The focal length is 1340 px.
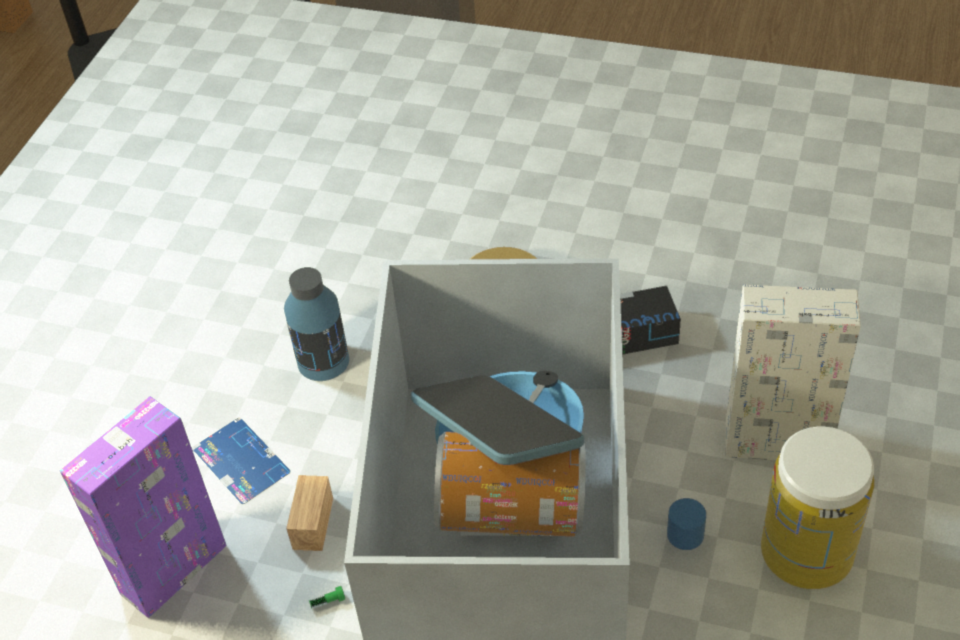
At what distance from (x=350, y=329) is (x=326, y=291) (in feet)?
0.340

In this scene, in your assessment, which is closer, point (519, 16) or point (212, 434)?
point (212, 434)

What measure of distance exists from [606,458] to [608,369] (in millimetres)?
85

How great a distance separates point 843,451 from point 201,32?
101.1 centimetres

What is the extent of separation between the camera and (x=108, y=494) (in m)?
1.005

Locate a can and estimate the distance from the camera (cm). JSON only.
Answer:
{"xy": [507, 491], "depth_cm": 98.0}

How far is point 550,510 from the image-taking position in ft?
3.220

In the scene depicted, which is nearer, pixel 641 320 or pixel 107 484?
pixel 107 484

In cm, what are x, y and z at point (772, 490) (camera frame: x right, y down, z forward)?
(23.0, 13.4, 105.7)

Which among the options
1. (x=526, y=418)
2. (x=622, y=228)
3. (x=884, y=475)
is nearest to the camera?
(x=526, y=418)

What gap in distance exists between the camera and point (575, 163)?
1.474 meters

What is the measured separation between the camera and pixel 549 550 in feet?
3.738

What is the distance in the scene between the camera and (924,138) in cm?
146.8

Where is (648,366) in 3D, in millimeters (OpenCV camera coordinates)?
(160, 44, 1273)

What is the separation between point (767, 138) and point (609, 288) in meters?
0.426

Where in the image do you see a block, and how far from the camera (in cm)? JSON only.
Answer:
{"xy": [310, 513], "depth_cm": 114.3}

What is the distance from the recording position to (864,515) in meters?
1.043

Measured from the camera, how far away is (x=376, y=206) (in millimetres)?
1446

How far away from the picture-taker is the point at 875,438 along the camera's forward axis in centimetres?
120.2
